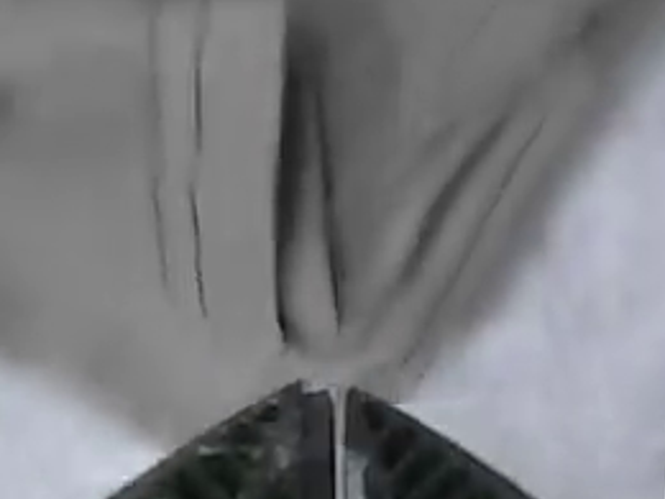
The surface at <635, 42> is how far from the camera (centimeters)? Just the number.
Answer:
19.0
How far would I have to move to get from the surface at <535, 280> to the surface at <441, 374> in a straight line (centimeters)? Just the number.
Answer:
2.6
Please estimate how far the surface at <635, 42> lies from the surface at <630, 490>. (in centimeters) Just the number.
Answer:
8.9
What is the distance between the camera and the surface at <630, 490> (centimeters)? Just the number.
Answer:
22.5
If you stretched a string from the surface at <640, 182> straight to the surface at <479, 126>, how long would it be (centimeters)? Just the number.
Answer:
3.0
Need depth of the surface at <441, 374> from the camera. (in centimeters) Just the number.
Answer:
21.9
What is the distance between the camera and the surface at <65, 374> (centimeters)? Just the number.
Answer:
22.6
